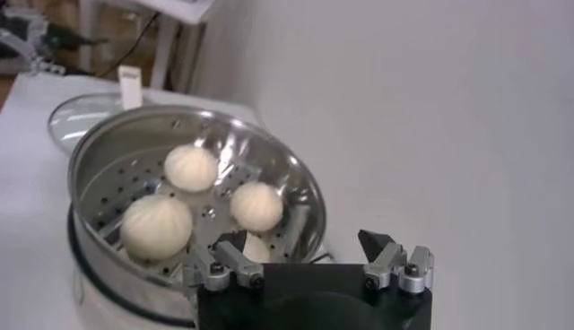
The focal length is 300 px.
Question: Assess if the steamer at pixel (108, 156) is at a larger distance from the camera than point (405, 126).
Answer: No.

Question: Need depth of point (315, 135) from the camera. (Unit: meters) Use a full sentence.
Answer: Seen from the camera, point (315, 135) lies at a depth of 0.741 meters.

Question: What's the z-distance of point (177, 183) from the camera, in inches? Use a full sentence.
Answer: The distance from the camera to point (177, 183) is 16.3 inches.

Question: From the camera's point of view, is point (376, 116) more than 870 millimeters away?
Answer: No.

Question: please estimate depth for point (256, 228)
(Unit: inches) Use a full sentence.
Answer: Measured from the camera, point (256, 228) is 15.9 inches away.

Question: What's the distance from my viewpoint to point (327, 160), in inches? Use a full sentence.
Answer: In camera coordinates, point (327, 160) has a depth of 27.2 inches.

